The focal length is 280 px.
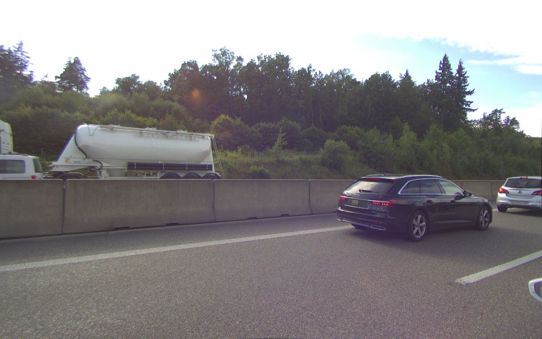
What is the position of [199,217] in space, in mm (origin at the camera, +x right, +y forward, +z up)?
(-2039, 7715, -1216)

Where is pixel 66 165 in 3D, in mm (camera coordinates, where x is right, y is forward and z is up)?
(-8625, 11624, 260)

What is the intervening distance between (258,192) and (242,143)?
112 ft

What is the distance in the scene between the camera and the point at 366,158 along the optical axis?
46437mm

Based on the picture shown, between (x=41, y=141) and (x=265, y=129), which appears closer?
(x=41, y=141)

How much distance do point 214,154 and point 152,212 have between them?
11.9 metres

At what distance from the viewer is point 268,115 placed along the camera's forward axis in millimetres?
73053

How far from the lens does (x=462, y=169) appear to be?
195ft

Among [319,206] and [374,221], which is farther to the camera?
[319,206]

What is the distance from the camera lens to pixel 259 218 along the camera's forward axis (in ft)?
28.2

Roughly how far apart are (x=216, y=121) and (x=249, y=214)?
3845 cm

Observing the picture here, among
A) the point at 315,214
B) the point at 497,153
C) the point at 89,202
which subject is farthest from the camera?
the point at 497,153

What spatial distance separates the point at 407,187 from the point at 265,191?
14.5 ft

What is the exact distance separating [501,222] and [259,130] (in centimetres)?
3964

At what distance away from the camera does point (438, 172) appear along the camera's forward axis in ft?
175

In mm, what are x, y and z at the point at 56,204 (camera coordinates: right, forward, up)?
(-4814, 6190, -694)

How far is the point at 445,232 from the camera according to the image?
700 cm

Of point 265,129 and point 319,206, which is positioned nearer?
point 319,206

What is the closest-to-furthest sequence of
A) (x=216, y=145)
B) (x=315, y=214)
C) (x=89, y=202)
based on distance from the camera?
(x=89, y=202) → (x=315, y=214) → (x=216, y=145)

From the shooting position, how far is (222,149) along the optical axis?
753 inches

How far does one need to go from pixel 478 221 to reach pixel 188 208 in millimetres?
7948

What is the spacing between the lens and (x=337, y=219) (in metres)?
6.55

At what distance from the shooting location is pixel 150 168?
1718 centimetres
